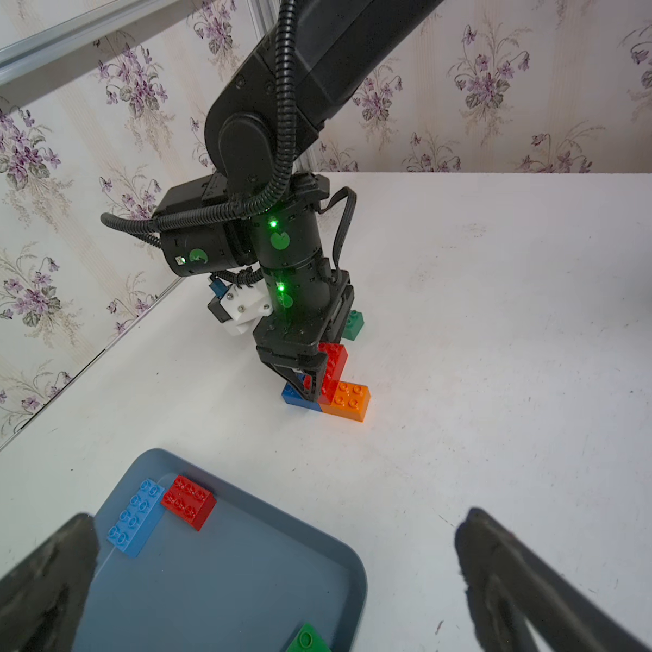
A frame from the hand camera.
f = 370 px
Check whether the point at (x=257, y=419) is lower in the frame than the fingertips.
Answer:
no
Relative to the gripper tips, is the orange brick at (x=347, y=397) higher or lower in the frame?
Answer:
higher
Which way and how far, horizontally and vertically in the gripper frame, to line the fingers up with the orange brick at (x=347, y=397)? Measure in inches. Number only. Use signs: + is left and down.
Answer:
[-3, 6]
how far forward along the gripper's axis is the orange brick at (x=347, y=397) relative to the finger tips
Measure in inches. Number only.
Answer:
10
